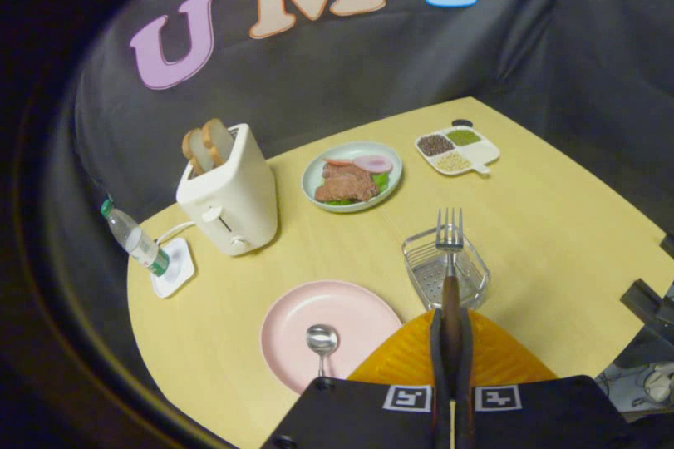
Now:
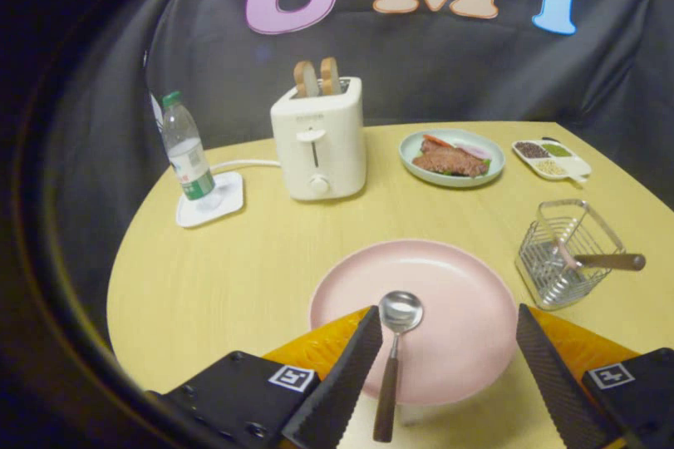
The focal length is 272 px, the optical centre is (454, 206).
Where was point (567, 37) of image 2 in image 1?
[468, 8]
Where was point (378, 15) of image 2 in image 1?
[260, 40]
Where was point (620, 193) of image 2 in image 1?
[535, 173]
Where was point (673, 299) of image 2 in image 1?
[592, 287]
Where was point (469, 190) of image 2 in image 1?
[369, 211]
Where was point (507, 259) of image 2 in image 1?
[403, 275]
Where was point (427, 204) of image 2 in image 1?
[332, 233]
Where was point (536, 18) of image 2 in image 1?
out of view
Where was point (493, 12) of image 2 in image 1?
[379, 2]
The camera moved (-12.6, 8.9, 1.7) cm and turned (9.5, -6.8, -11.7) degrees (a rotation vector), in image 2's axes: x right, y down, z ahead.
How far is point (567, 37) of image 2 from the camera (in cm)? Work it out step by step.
Match in image 1: (468, 8)
Lens distortion: too large to triangulate
Depth ≈ 66.0 cm
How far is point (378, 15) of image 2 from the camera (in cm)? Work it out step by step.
Match in image 1: (260, 40)
Lens distortion: too large to triangulate
Depth ≈ 50.0 cm
